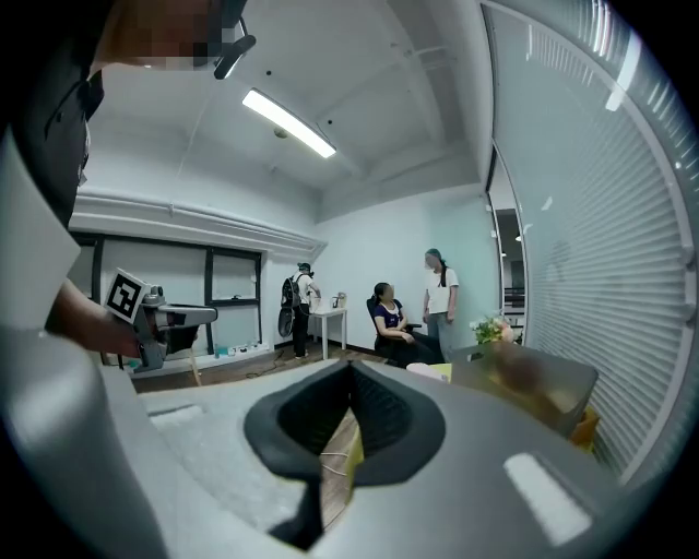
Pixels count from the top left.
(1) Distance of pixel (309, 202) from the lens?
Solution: Estimated at 345.8 centimeters.
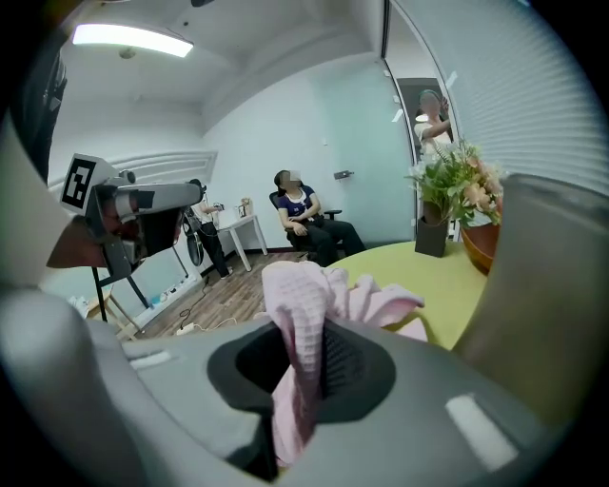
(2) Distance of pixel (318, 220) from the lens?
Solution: Estimated at 145.7 centimeters.
